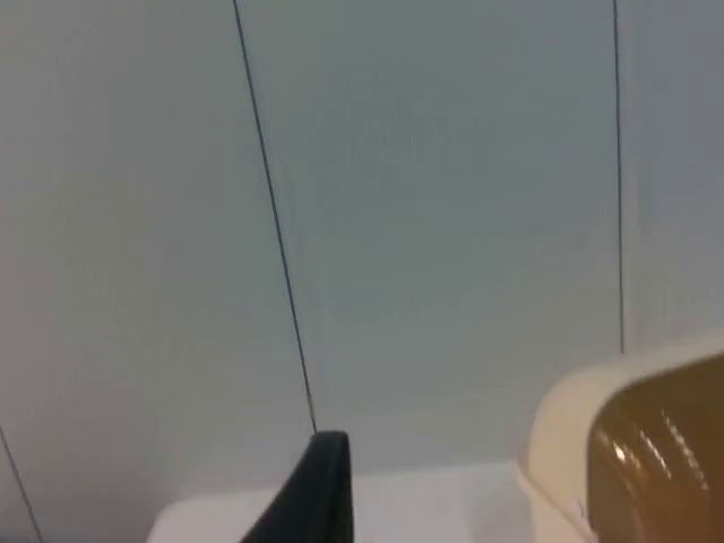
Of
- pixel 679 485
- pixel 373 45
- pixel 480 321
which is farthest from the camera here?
pixel 480 321

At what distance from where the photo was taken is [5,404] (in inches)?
33.96

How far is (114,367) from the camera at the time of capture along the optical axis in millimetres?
852

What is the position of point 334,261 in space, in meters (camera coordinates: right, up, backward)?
(-0.038, 0.026, -0.817)

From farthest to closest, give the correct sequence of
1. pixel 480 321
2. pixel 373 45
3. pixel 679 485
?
1. pixel 480 321
2. pixel 373 45
3. pixel 679 485

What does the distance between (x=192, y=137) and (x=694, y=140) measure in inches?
21.83

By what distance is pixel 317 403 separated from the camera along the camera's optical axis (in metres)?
0.884

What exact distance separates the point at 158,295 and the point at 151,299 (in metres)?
0.010

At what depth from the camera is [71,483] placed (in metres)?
0.907

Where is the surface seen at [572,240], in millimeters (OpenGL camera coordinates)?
(243, 51, -820)

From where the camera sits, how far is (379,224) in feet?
2.635

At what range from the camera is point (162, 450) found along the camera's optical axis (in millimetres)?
898

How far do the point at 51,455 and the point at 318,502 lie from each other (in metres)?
0.912

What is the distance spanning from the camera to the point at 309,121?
758 mm

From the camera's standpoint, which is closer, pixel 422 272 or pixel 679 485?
pixel 679 485

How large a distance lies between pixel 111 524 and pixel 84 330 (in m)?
0.282

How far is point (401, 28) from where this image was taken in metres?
0.728

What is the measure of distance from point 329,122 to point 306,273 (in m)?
0.178

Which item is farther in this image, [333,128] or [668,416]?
[333,128]

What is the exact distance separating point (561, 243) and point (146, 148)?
1.592 ft

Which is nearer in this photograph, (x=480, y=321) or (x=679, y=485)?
(x=679, y=485)

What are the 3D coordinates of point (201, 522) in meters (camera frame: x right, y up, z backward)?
(-0.206, -0.298, -0.875)

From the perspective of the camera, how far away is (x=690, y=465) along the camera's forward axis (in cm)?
55.0
